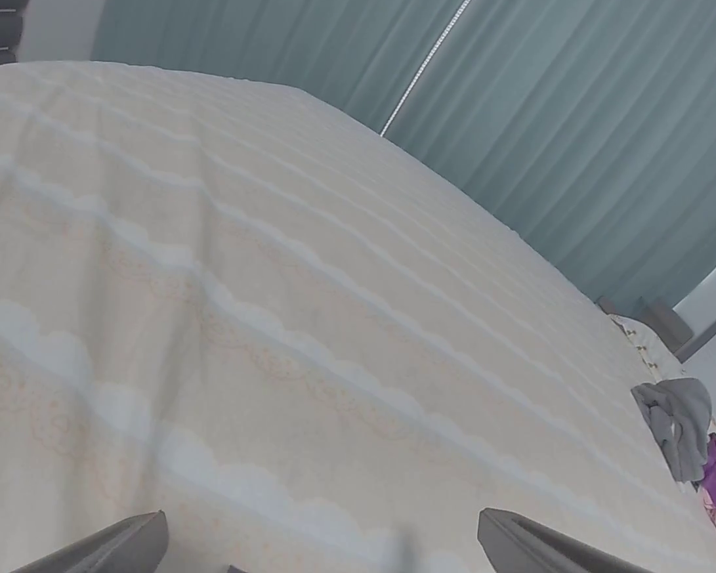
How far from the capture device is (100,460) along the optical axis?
0.07 metres

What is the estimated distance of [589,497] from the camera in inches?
8.15

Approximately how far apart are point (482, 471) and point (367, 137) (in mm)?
893

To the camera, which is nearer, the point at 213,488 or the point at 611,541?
the point at 213,488

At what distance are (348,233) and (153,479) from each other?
0.25 meters

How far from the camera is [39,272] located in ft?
0.35

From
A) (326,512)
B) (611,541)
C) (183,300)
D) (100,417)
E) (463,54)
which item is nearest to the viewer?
(100,417)

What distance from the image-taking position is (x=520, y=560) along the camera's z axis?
0.06 metres

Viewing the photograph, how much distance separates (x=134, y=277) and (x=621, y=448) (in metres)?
0.49

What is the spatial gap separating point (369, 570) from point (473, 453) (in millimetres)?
101

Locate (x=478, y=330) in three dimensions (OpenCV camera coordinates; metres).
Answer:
(0.111, 0.038, 0.303)

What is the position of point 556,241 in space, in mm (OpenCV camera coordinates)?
(891, -228, 1451)

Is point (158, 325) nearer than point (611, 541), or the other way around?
point (158, 325)

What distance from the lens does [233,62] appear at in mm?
1352

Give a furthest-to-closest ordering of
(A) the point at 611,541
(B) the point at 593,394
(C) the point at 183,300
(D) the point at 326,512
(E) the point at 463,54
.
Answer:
(E) the point at 463,54 > (B) the point at 593,394 > (A) the point at 611,541 > (C) the point at 183,300 > (D) the point at 326,512

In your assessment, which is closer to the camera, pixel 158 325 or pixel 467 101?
pixel 158 325

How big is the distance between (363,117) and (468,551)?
148.7 cm

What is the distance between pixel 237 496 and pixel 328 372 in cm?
7.7

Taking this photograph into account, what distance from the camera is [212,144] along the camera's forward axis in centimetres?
30.7

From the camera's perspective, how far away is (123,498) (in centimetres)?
7.2

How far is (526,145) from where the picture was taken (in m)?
1.32

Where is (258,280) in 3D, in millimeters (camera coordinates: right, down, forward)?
(-55, -4, 185)

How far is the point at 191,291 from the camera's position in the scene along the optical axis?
14.7 centimetres
